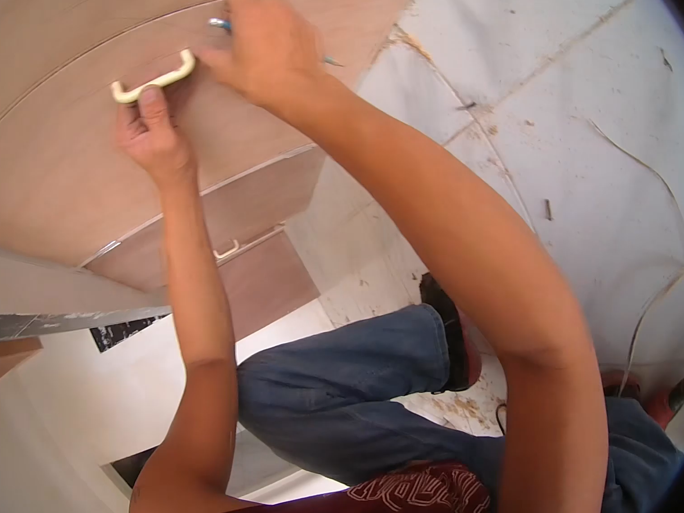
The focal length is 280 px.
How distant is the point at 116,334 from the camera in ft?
4.067

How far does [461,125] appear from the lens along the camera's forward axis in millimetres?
329

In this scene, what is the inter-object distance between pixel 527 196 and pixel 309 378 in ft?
1.261

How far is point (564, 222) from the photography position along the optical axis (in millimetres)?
265

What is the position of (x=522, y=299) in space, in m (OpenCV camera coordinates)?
(0.103, 0.024, 0.132)

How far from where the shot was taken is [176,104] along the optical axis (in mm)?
231

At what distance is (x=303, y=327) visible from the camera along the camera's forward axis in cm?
149.3

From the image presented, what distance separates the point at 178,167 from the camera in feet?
0.746

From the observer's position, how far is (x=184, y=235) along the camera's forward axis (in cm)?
27.5

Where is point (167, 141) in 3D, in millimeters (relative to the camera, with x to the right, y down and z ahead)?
(-158, -106, 202)

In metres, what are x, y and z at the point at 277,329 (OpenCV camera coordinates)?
(-0.343, 0.394, 1.430)

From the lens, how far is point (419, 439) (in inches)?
13.93

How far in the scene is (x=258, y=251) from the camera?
1359 millimetres
